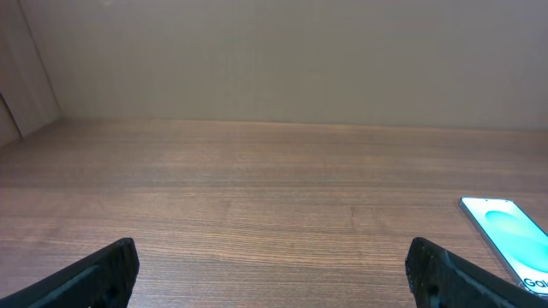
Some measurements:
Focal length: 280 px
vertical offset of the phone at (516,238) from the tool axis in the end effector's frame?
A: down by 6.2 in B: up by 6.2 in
A
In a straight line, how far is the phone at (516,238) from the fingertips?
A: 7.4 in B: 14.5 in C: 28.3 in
B
